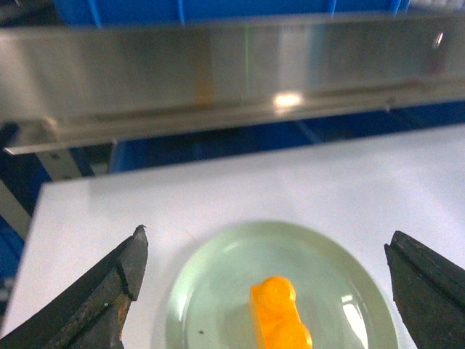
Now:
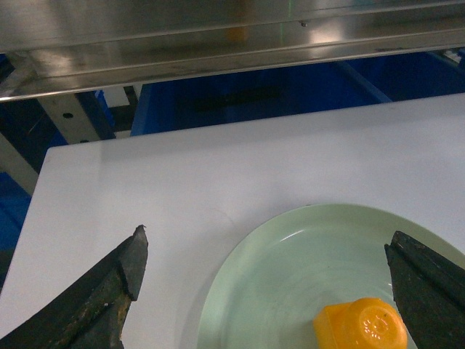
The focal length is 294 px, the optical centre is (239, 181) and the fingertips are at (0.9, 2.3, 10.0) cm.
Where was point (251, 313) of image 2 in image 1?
[205, 301]
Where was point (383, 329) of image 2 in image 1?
[280, 292]
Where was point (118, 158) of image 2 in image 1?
[104, 191]
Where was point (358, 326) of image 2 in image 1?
[267, 293]
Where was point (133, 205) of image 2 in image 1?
[116, 227]
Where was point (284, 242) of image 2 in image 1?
[230, 250]
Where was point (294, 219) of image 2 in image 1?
[238, 234]
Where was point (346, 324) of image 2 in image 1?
[262, 294]
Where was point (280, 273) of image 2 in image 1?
[226, 272]
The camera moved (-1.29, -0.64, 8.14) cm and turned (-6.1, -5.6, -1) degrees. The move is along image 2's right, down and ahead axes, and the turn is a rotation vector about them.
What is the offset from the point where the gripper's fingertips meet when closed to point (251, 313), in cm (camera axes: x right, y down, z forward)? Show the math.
Match in image 1: (205, 301)
Lens distortion: small
With the camera's turn undone = (205, 301) rotated by (6.1, 5.6, 1) degrees = (233, 265)
Shift in y = 265 - 313 = -48 px
Pixels from centre = 265 - 181 = 84 px
Depth = (focal length × move down - pixels from centre × move ahead) / shift = (294 × (-0.64) - 84 × 8.14) / (-48) = (-188.16 - 683.76) / (-48) = -871.92 / (-48) = 18.2 cm
Right of the camera = (x - centre x) × depth / focal length = (251 - 239) × 18.2 / 294 = 0.7 cm
Down from the camera = (y - centre y) × depth / focal length = (313 - 181) × 18.2 / 294 = 8.2 cm
Offset = (right, down, depth) - fingertips = (0.7, 8.2, 18.2) - (0.9, 2.3, 10.0) = (-0.2, 5.9, 8.2) cm
Between the fingers? no
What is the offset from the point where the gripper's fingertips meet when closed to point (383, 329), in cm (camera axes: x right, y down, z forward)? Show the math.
Match in image 1: (280, 292)
Lens distortion: small
With the camera's turn undone = (280, 292) rotated by (6.1, 5.6, 1) degrees = (306, 260)
Shift in x = 306 - 383 = -77 px
Pixels from centre = 306 - 239 = 67 px
Depth = (focal length × move right - pixels from centre × move ahead) / shift = (294 × (-1.29) - 67 × 8.14) / (-77) = (-379.26 - 545.38) / (-77) = -924.64 / (-77) = 12.0 cm
Right of the camera = (x - centre x) × depth / focal length = (383 - 239) × 12.0 / 294 = 5.9 cm
Down from the camera = (y - centre y) × depth / focal length = (329 - 181) × 12.0 / 294 = 6.0 cm
Offset = (right, down, depth) - fingertips = (5.9, 6.0, 12.0) - (0.9, 2.3, 10.0) = (5.0, 3.7, 2.0) cm
Between the fingers? no
